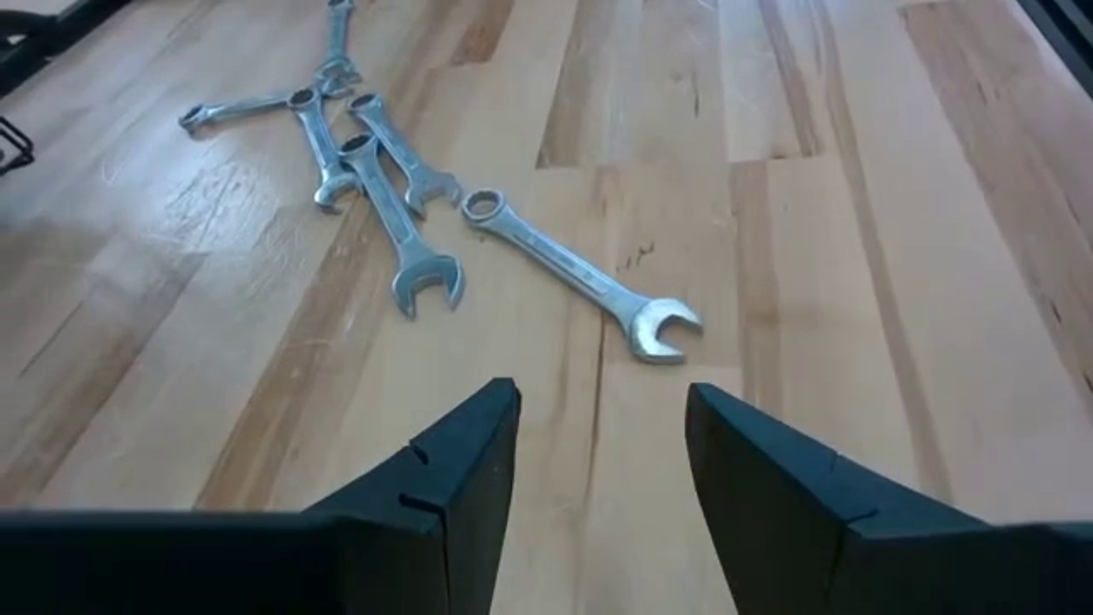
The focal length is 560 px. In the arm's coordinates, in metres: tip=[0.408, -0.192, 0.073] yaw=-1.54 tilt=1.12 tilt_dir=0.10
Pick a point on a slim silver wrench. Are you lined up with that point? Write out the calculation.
Slim silver wrench: pixel (431, 185)
Spot straight below the gripper: (622, 531)
Gap right in the image: about -0.075 m
Gap up in the image: about 0.163 m
Image right, in the arm's axes = (cos(yaw), sin(yaw)) = (cos(-1.54), sin(-1.54)) = (0.031, -1.000)
Image up, in the arm's axes = (-sin(yaw), cos(yaw)) = (1.000, 0.031)
Move = gap right * image right + gap up * image up = -0.075 * (0.031, -1.000) + 0.163 * (1.000, 0.031) = (0.161, 0.080) m
Target = tip + move = (0.408, -0.192) + (0.161, 0.080) = (0.569, -0.112) m
Length of the move = sqrt(0.161^2 + 0.080^2) = 0.180 m
Lined up (within 0.02 m)? 0.180 >= 0.02, so no
